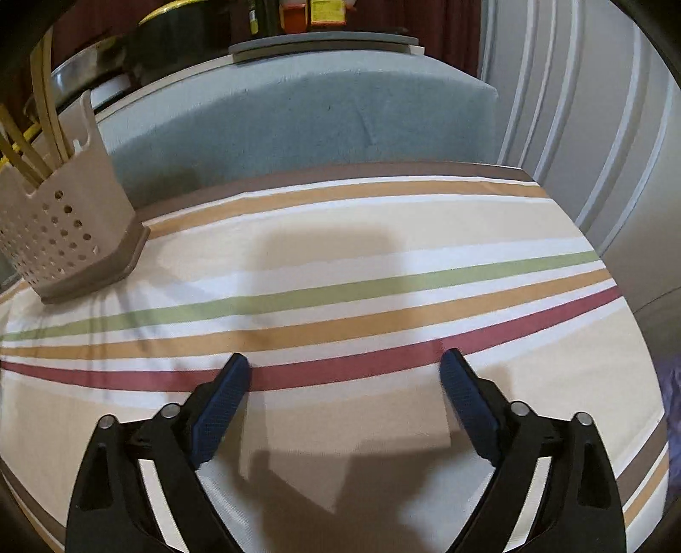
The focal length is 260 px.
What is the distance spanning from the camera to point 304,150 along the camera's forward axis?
0.314 meters

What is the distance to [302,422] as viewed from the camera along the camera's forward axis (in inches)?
4.01

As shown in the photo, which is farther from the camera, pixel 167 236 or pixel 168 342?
pixel 167 236

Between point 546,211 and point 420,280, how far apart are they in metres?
0.182

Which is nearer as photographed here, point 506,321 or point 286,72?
point 506,321

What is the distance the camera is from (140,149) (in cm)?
24.7

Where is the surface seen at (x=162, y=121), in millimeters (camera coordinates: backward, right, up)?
(-230, -242, 221)

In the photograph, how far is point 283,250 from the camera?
0.534 feet

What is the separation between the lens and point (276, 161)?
0.319m

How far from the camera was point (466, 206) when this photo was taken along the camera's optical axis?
19.2 centimetres

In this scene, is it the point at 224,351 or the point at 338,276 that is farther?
the point at 338,276

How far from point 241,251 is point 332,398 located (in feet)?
0.363

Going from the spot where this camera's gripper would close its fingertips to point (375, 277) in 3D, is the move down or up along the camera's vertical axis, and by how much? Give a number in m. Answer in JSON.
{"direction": "up", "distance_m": 0.042}

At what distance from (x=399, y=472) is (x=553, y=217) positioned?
0.261 m

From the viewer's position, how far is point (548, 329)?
0.123 metres

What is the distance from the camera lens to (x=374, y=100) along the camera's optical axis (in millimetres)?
271

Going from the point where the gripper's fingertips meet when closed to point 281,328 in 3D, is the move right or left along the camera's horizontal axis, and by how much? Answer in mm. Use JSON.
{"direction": "left", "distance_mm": 33}

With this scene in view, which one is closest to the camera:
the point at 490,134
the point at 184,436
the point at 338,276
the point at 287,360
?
the point at 184,436

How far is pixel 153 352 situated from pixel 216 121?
288mm

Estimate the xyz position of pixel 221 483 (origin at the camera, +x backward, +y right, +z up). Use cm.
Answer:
(-8.2, -5.4, -8.7)

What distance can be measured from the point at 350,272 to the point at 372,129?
25.7 cm

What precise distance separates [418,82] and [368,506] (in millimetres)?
405

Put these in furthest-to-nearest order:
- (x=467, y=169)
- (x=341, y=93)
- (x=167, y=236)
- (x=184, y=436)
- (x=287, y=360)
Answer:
1. (x=341, y=93)
2. (x=467, y=169)
3. (x=167, y=236)
4. (x=287, y=360)
5. (x=184, y=436)

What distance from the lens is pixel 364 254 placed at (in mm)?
160

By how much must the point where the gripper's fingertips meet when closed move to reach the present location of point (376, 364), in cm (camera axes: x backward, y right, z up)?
(1.1, 1.4, 0.0)

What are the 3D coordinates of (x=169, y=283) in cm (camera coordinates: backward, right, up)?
(-14.9, -11.9, 0.3)

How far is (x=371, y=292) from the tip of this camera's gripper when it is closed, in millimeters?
39
